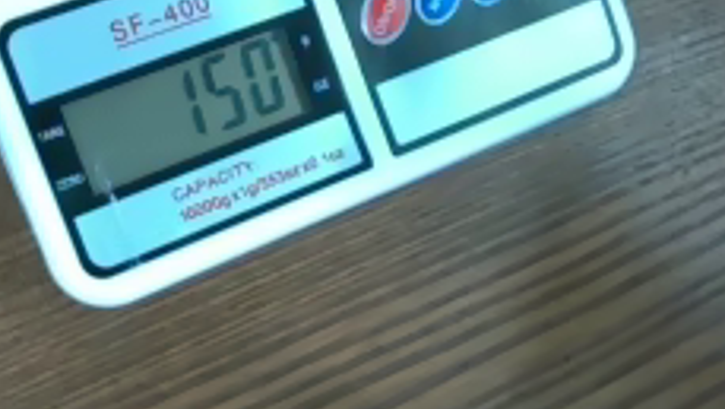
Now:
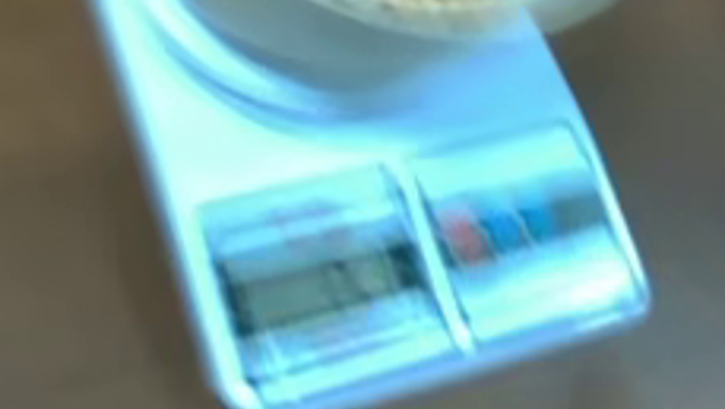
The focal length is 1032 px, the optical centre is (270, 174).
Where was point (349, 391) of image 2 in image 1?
[242, 267]
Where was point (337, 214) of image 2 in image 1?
[215, 19]
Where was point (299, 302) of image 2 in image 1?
[161, 155]
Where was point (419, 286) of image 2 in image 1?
[333, 107]
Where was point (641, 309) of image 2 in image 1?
[636, 100]
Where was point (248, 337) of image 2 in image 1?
[91, 211]
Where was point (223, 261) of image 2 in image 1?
[49, 106]
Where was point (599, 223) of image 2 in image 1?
out of view
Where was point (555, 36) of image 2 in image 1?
out of view
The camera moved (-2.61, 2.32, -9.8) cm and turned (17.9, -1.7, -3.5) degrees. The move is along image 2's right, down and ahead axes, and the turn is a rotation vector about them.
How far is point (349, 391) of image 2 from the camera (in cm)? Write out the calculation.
Same point in image 1: (242, 267)
Lens distortion: small
With the camera's turn undone = (242, 267) rotated by (-17.9, 1.7, 3.5) degrees = (255, 612)
Shift in y = 612 - 391 = 221 px
Pixels from centre = 612 - 174 = 438 px
Depth = (focal length * move down - pixels from centre * move ahead) / shift = (1032 * 2.32 - 438 * (-9.8)) / 221 = (2394.24 - (-4292.4)) / 221 = 6686.64 / 221 = 30.3 cm
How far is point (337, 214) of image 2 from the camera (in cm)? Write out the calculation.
Same point in image 1: (215, 19)
Lens distortion: small
With the camera's turn undone = (215, 19) rotated by (-17.9, 1.7, 3.5) degrees = (245, 342)
Shift in y = 342 - 214 = 128 px
Pixels from centre = 342 - 174 = 168 px
Depth = (focal length * move down - pixels from centre * move ahead) / shift = (1032 * 2.32 - 168 * (-9.8)) / 128 = (2394.24 - (-1646.4)) / 128 = 4040.64 / 128 = 31.6 cm
